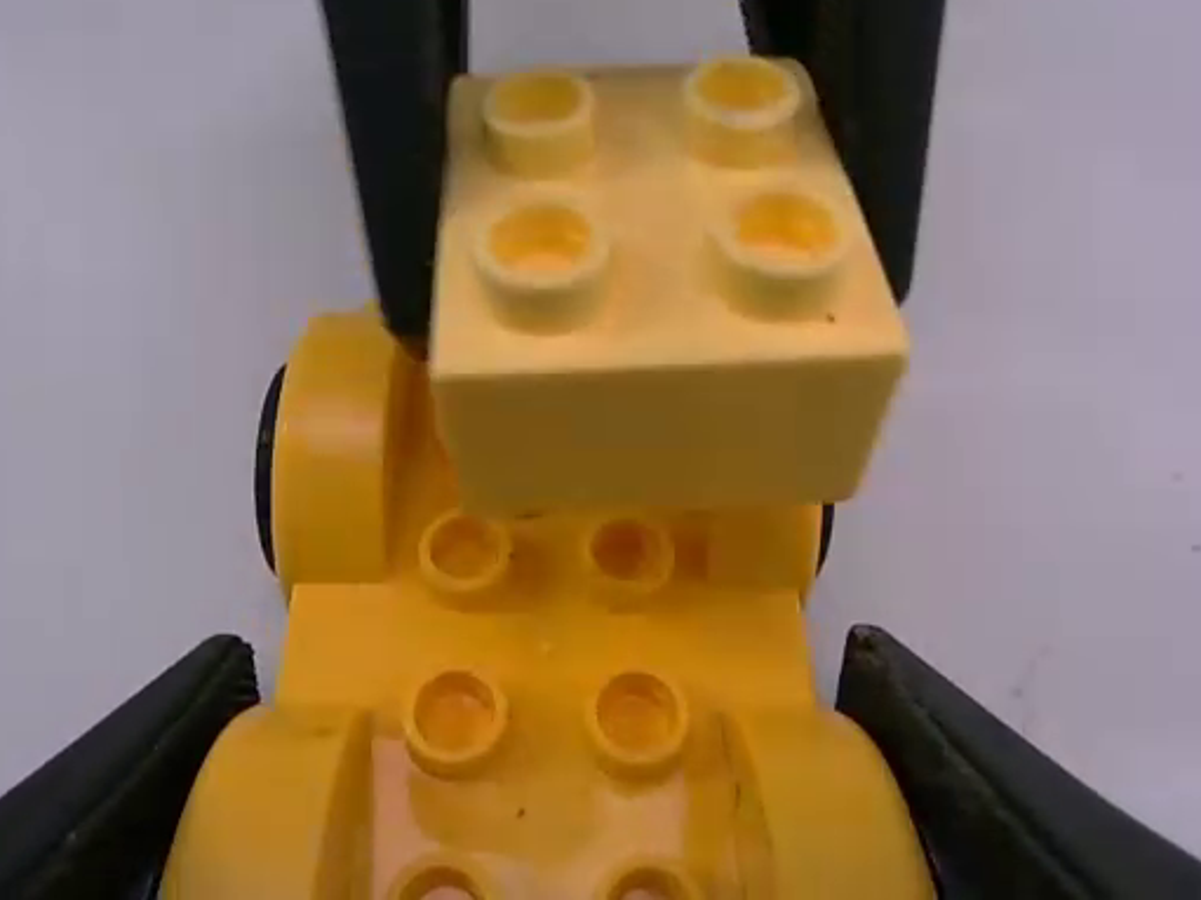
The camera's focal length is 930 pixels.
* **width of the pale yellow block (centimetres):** 3.2
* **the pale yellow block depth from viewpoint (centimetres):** 6.6
